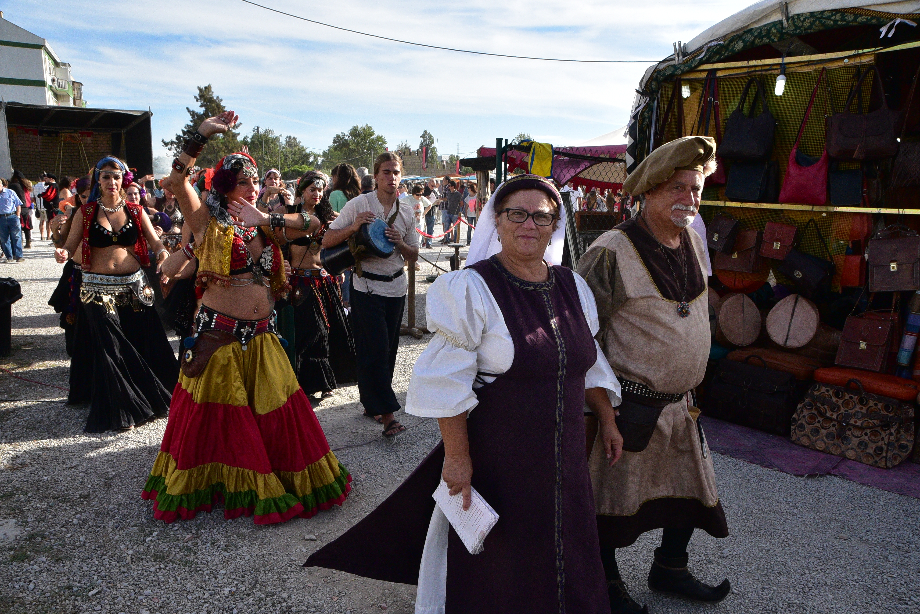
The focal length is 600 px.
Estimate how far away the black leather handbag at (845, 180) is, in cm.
481.6
